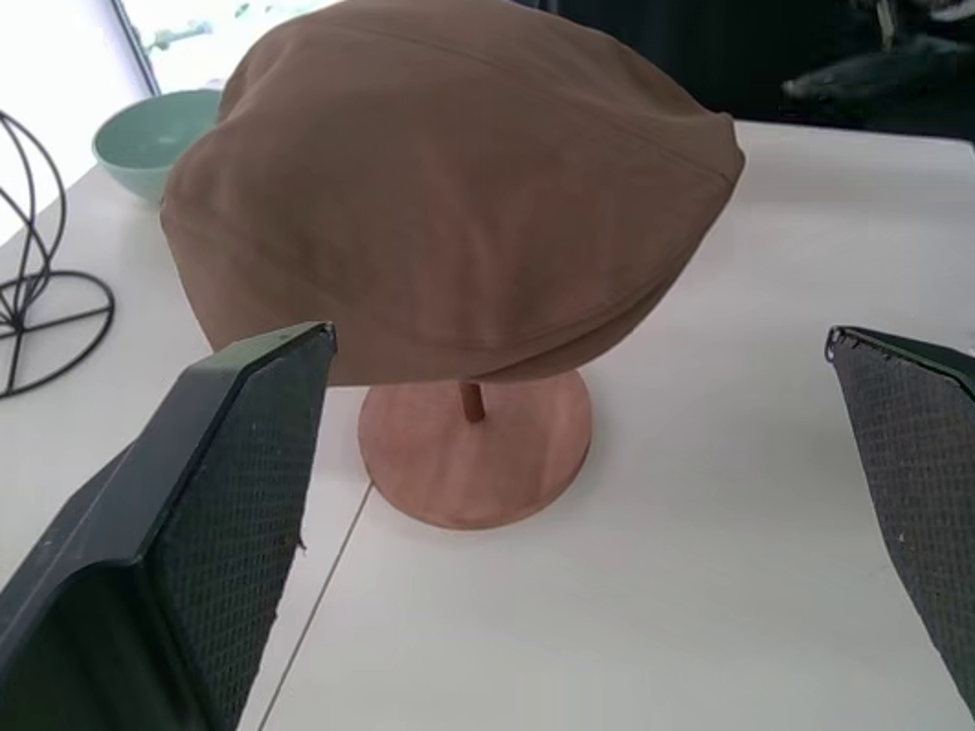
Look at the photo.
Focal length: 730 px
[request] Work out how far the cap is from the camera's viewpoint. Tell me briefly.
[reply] About 24.3 centimeters.
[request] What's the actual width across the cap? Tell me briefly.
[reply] It measures about 17.2 centimeters.
